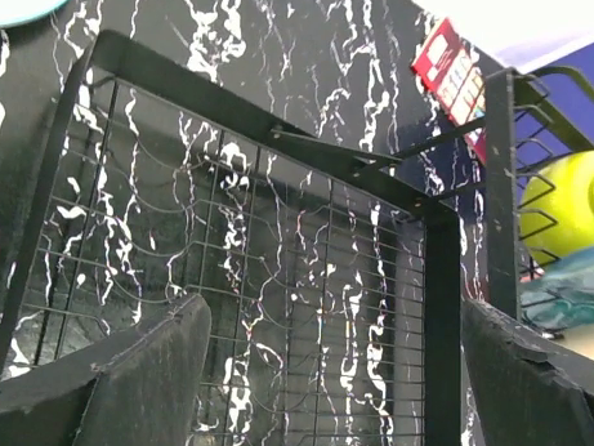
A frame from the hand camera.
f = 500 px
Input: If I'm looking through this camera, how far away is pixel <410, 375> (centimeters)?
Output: 55.2 cm
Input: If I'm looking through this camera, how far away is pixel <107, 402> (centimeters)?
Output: 8.4 cm
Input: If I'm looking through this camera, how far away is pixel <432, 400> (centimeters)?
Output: 51.2 cm
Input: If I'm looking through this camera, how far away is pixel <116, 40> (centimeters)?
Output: 35.6 cm
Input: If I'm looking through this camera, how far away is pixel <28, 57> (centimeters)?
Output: 37.7 cm
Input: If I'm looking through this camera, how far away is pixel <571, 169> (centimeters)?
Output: 34.7 cm
